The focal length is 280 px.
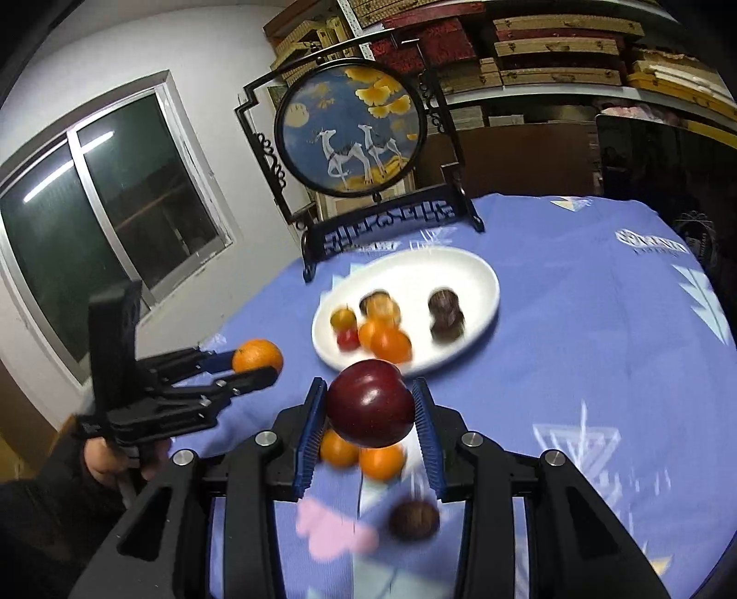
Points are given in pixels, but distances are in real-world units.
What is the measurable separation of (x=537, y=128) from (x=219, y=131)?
1.515 m

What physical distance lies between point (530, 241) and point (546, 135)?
32.07 inches

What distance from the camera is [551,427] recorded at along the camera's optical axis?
20.2 centimetres

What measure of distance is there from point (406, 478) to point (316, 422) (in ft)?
0.562

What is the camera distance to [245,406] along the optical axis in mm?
353

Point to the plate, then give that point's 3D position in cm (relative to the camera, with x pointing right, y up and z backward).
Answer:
(479, 277), at (14.8, 5.1, -36.7)

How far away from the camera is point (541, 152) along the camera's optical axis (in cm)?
86.9

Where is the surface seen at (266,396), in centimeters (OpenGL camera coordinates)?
(-14.2, -11.2, -35.9)

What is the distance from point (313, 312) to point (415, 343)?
219mm

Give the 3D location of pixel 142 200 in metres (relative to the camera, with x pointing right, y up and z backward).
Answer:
(-1.130, 0.564, -0.977)

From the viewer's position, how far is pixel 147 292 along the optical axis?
1.046 m

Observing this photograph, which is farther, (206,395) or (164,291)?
(164,291)

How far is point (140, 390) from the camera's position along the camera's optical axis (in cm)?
15.3

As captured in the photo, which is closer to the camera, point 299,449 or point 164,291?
point 299,449

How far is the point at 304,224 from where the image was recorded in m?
0.602

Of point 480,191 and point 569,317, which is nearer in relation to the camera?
point 569,317

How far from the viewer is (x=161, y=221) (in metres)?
1.086

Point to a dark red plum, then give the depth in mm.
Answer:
(370, 403), 106 mm

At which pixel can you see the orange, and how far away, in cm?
(257,356), 22.0 cm

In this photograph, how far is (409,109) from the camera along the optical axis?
45.0 cm

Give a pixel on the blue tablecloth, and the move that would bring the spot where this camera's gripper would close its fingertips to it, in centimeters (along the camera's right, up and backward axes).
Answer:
(576,369), offset (20.9, -2.0, -10.2)
